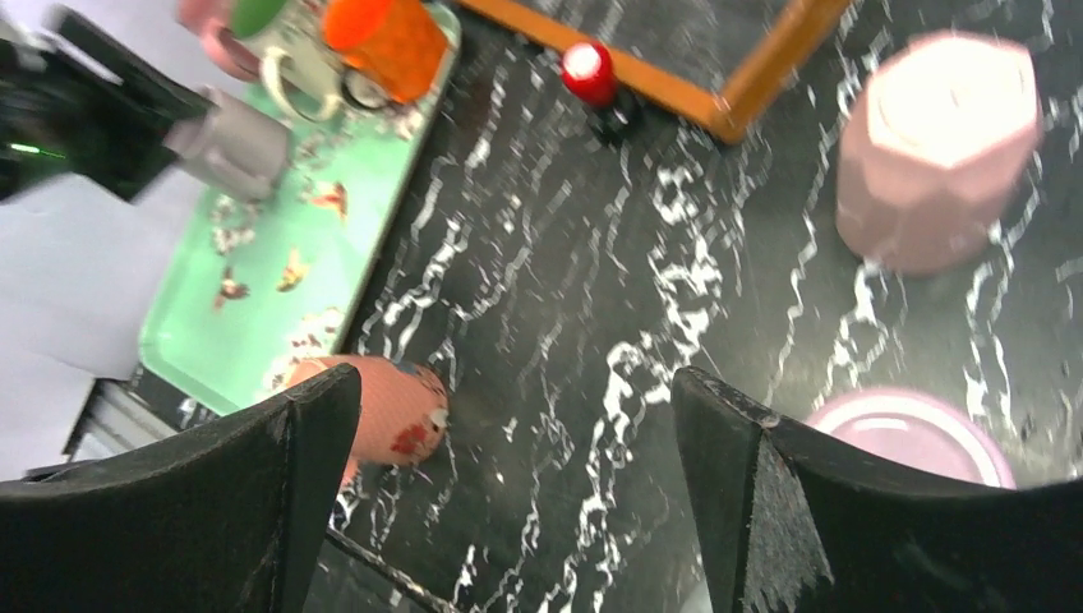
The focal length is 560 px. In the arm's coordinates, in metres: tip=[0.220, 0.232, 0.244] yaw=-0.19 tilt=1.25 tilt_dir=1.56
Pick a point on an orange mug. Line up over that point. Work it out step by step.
Orange mug: at (404, 395)
Spot straight below the gripper: (703, 446)
Offset right in the image: about -0.196 m
Offset up in the image: about 0.042 m
Image right, in the arm's axes = (cos(yaw), sin(yaw)) = (cos(-0.19), sin(-0.19)) = (0.982, -0.189)
Image up, in the arm's axes = (-sin(yaw), cos(yaw)) = (0.189, 0.982)
Move = offset right * image right + offset up * image up = -0.196 * (0.982, -0.189) + 0.042 * (0.189, 0.982) = (-0.185, 0.078) m
New position = tip + move = (0.220, 0.232) + (-0.185, 0.078) = (0.035, 0.310) m
Distance to move = sqrt((-0.185)^2 + 0.078^2) = 0.201 m
Lined up already (within 0.02 m)? 0.201 >= 0.02, so no
